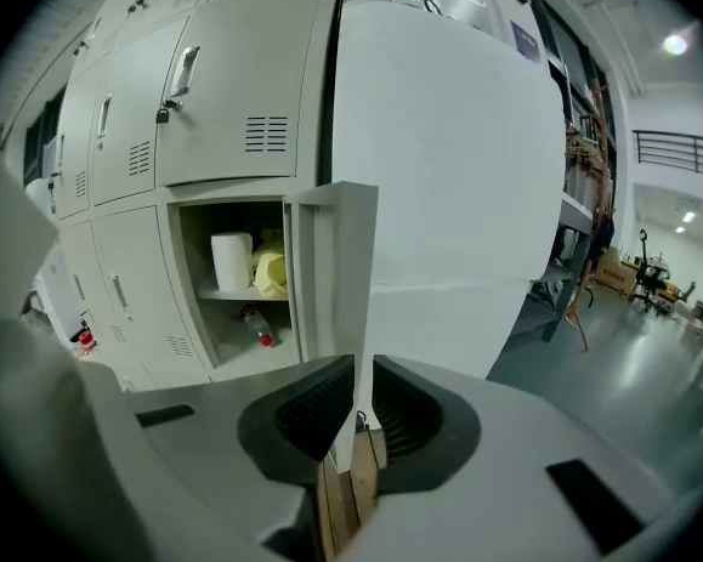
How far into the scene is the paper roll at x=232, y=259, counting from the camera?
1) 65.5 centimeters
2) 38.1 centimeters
2
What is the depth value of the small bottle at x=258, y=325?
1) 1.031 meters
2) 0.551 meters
2
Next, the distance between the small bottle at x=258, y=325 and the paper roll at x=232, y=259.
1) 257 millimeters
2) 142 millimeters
1
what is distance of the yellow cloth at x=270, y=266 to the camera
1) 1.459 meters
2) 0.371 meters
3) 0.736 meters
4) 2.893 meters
2
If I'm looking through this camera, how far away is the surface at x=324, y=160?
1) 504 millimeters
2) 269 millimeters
2
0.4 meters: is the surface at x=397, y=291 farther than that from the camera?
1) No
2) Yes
1
